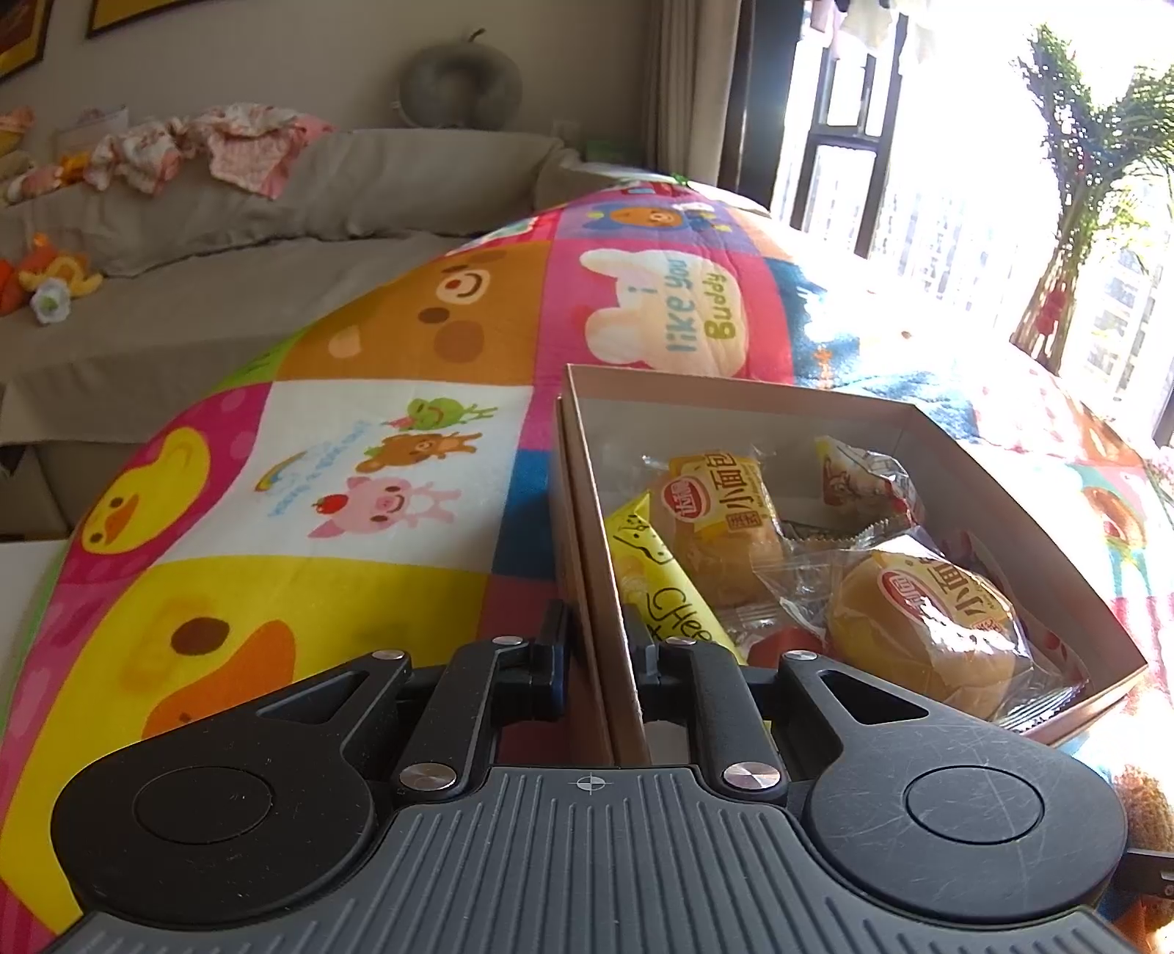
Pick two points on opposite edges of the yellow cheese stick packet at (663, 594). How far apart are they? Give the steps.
Actual span ≈ 2.0 cm
Endpoints: (635, 610), (689, 580)
Span in the image = √((689 - 635)² + (610 - 580)²) = 62 px
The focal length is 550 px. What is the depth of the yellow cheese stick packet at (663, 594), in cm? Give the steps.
Distance = focal length × actual span / span in the image = 550 × 2.0 / 62 = 17.7 cm
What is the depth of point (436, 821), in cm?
5.1
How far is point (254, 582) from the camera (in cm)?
20.0
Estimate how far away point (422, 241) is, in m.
1.076
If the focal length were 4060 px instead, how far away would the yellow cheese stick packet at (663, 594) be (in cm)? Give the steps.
Distance = focal length × actual span / span in the image = 4060 × 2.0 / 62 = 131.0 cm
